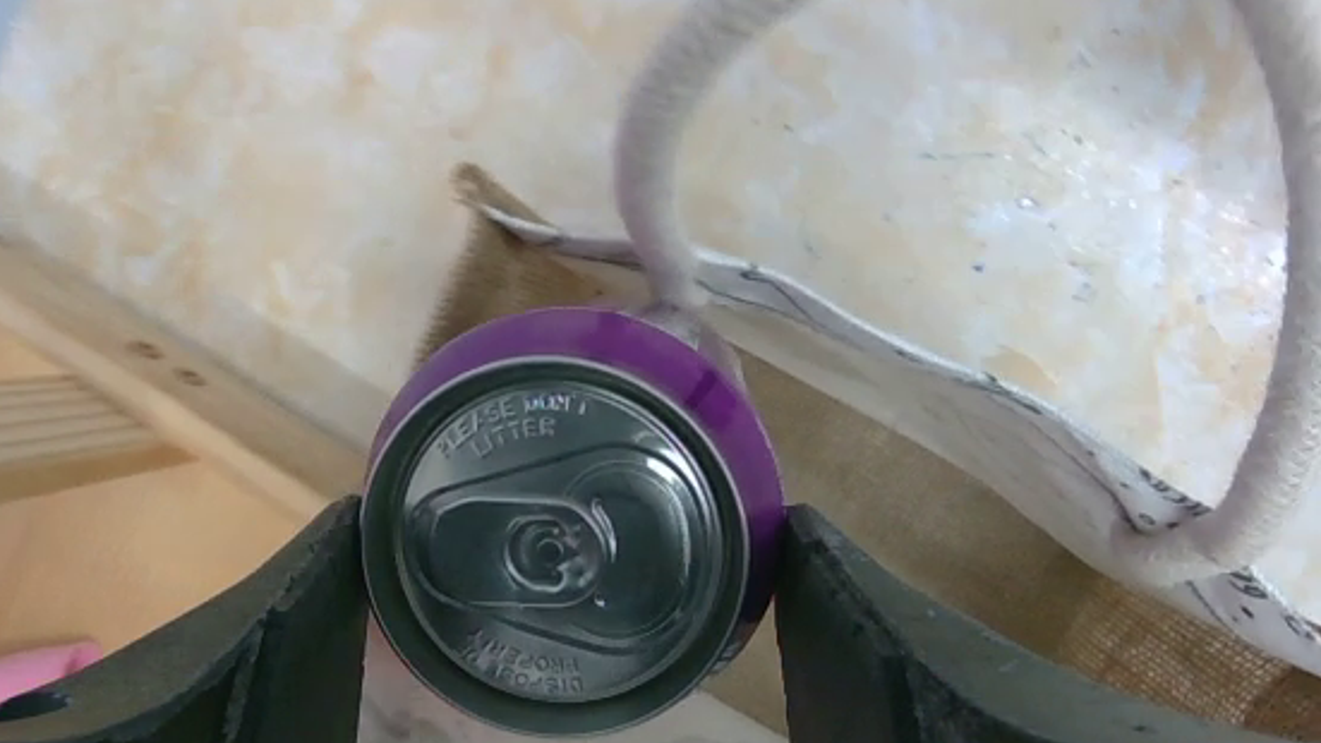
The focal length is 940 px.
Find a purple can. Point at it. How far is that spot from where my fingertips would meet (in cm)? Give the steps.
Where the fingertips would meet: pixel (581, 532), depth ≈ 14.9 cm
Purple can: pixel (571, 506), depth ≈ 12.6 cm
Ahead = object depth - fingertip depth = 12.6 - 14.9 = -2.3 cm
Right of the fingertips ≈ -0.1 cm
Down from the fingertips ≈ -0.6 cm
Straight-line distance = √(ahead² + right² + down²) = √((-2.3)² + (-0.1)² + (-0.6)²) = 2.4 cm
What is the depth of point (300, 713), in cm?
10.2
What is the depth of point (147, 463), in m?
0.337
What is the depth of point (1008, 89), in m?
0.312
